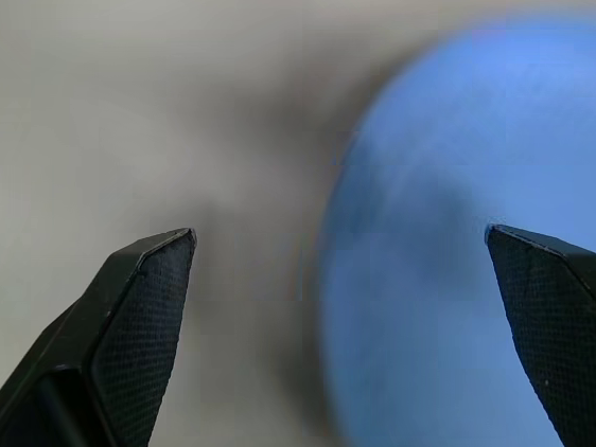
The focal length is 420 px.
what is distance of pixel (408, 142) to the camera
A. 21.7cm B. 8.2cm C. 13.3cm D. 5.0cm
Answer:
C
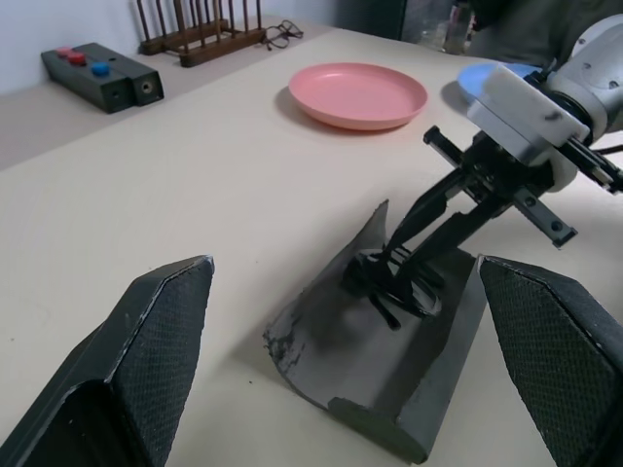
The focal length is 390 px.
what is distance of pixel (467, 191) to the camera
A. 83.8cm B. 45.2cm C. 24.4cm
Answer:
C
